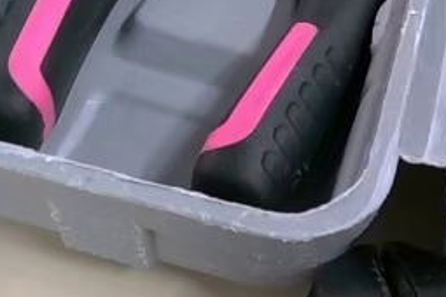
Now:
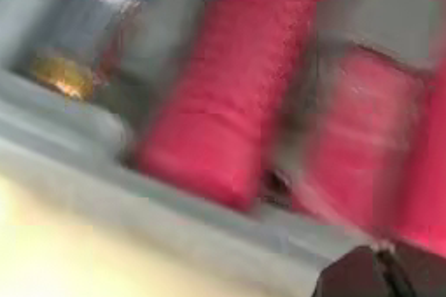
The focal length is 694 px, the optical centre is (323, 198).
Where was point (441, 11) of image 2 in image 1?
out of view
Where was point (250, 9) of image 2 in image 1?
out of view
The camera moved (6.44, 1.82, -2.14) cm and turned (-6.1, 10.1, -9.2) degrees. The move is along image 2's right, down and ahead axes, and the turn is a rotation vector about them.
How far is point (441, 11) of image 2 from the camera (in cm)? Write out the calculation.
Same point in image 1: out of view, so can't triangulate
Estimated depth ≈ 16.2 cm
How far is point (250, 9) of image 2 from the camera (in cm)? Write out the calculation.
Same point in image 1: out of view, so can't triangulate
Estimated depth ≈ 14.1 cm
